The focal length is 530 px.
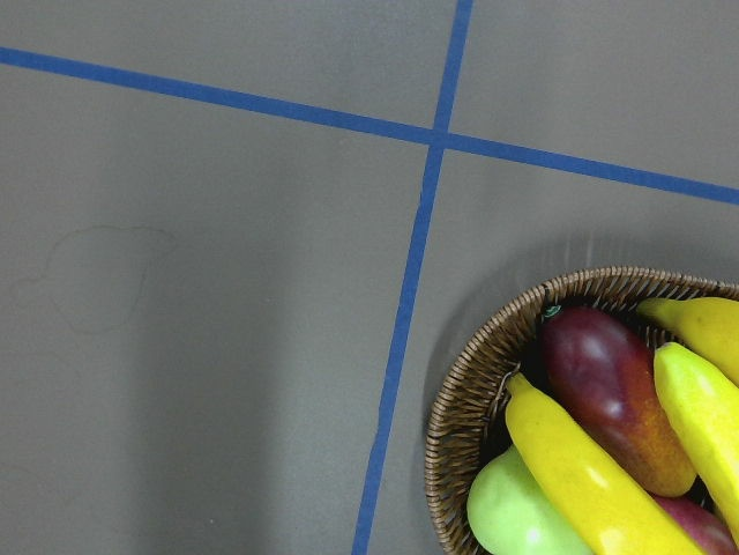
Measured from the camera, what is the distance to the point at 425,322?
1.148 feet

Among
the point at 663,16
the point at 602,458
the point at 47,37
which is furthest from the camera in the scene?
the point at 663,16

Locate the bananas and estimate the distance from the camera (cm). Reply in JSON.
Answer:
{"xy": [583, 475], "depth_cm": 26.0}

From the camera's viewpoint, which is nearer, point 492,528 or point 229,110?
point 492,528

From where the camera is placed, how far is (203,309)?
0.341m

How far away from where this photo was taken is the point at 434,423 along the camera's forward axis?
1.020 ft

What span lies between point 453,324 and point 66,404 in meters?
0.254

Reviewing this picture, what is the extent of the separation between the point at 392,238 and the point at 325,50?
4.96 inches

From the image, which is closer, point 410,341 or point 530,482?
point 530,482

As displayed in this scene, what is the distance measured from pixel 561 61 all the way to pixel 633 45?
4.9cm

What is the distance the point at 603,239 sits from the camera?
1.160 ft

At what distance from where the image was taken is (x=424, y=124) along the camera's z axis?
1.123 ft

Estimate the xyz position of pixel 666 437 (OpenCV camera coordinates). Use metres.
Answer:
(0.162, 0.088, 0.289)

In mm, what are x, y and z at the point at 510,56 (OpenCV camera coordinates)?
(91, -141, 343)

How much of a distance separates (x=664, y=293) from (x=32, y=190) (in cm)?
39.3

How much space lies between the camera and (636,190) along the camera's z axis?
353 millimetres

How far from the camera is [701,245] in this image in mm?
358

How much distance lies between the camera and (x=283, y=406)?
0.347 metres
